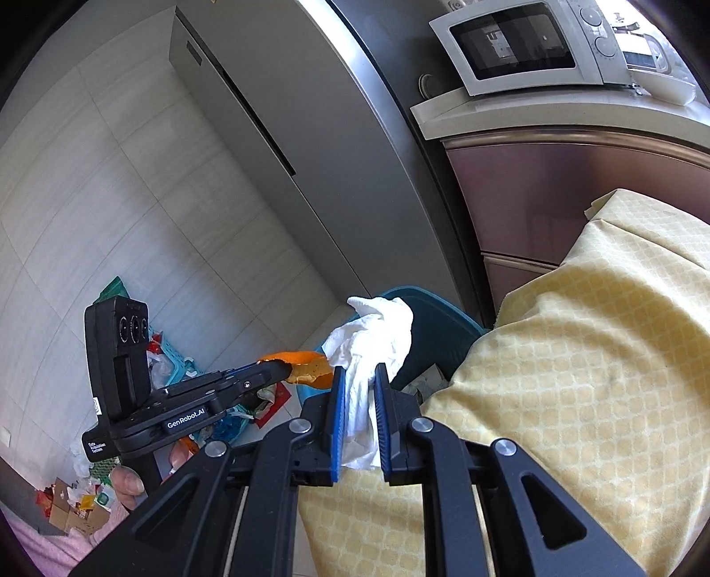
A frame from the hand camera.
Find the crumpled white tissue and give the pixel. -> (x=373, y=337)
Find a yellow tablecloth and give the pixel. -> (x=577, y=355)
